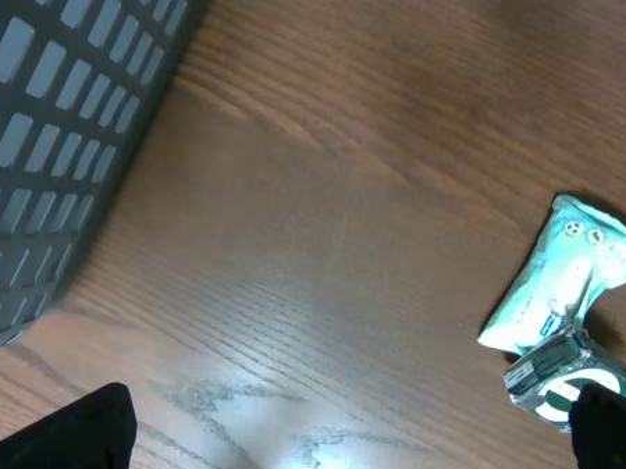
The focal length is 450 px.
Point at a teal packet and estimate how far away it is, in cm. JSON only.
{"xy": [590, 256], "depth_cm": 31.0}
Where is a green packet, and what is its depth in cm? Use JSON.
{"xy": [569, 362], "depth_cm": 28.9}
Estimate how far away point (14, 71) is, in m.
0.178
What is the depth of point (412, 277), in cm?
34.1
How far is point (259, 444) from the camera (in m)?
0.346
